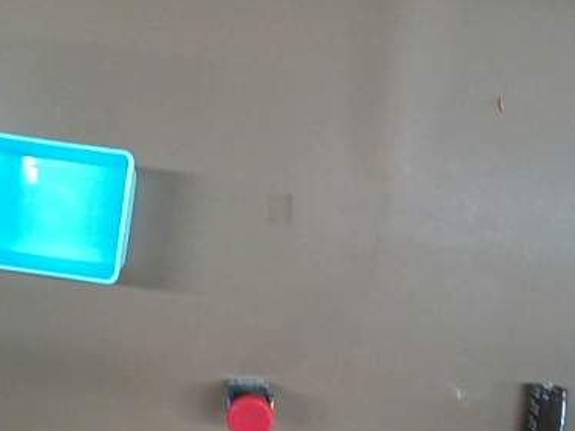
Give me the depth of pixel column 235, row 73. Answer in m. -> 0.561
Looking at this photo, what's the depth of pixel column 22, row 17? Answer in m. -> 0.540
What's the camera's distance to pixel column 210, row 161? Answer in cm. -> 55.6
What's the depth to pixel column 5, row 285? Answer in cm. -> 53.2
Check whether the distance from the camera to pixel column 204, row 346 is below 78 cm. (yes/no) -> Yes.
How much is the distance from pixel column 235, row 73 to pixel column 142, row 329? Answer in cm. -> 25.3
